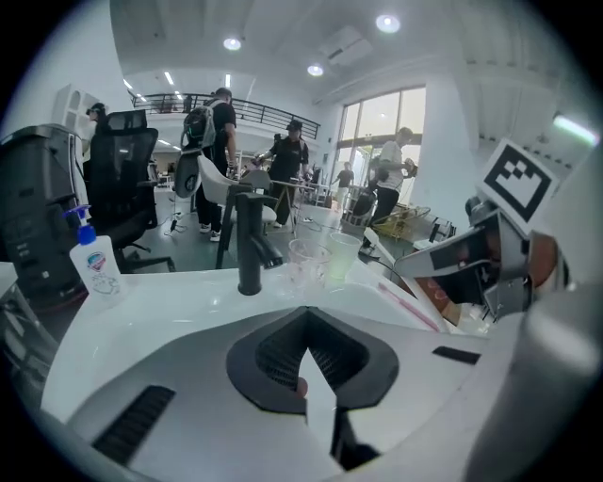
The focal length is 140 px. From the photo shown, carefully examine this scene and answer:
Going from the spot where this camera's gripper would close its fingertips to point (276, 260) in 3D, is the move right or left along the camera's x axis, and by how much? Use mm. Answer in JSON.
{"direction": "left", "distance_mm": 39}

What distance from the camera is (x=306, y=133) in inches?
206.51

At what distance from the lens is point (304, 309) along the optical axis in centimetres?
9.7

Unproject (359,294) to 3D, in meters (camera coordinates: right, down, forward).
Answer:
(0.124, 0.123, 0.299)

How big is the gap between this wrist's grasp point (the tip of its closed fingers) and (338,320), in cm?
3.3

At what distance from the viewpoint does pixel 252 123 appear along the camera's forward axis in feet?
13.301

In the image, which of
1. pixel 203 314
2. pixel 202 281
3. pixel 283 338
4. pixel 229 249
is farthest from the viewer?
pixel 229 249

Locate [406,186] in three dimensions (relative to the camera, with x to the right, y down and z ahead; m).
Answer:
(2.605, -1.358, 3.057)

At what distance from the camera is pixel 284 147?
5.215 ft

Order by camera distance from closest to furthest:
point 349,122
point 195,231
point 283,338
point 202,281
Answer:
point 283,338 → point 202,281 → point 195,231 → point 349,122

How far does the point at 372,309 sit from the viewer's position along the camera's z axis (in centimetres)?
26.0

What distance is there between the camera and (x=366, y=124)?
3.827m

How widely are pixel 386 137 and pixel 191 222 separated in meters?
5.204

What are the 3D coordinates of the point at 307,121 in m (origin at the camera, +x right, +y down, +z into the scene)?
(0.133, -4.985, 4.984)

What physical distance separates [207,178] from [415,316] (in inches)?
39.50

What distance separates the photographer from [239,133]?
399.6 centimetres

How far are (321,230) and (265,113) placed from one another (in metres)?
5.134

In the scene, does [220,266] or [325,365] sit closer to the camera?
[325,365]

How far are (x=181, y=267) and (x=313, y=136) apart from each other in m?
6.741

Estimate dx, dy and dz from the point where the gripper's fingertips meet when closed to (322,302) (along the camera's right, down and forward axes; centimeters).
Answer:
(2.7, 6.9, 15.2)

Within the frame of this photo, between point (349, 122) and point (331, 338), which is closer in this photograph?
point (331, 338)

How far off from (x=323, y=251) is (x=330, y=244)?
0.105ft

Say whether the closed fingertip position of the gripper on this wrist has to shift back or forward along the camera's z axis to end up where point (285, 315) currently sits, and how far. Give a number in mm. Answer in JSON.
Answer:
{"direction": "back", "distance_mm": 23}

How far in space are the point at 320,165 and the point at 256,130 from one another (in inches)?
109.73

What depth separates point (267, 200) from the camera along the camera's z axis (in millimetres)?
206

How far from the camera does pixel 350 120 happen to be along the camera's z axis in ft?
14.083

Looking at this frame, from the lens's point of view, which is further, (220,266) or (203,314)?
(220,266)
